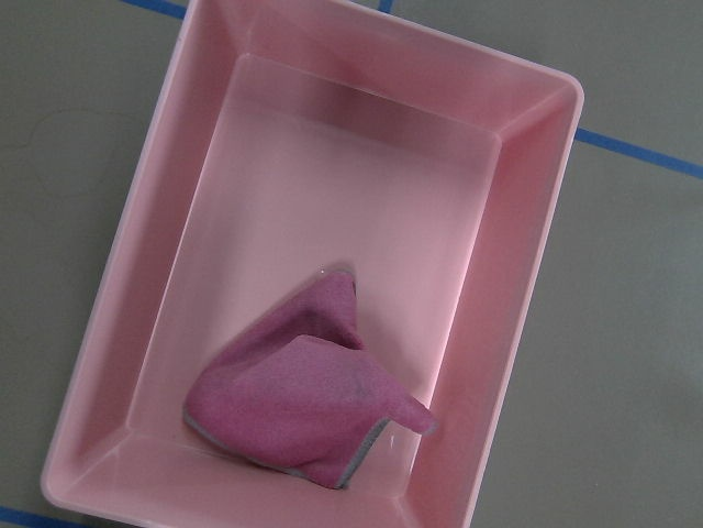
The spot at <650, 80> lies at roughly 0.43 metres from the camera.
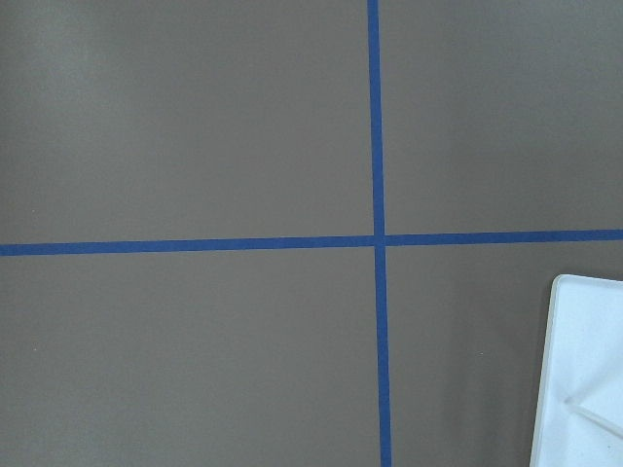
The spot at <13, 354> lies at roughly 0.39 metres from the camera.
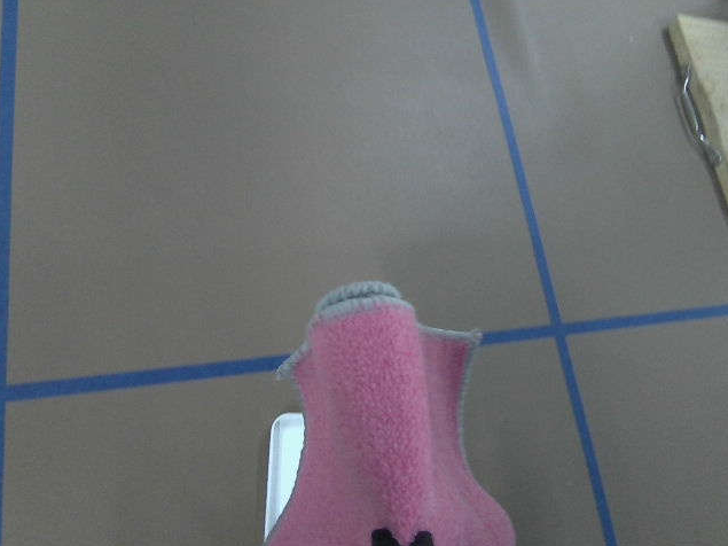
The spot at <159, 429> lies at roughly 0.35 metres from the camera.
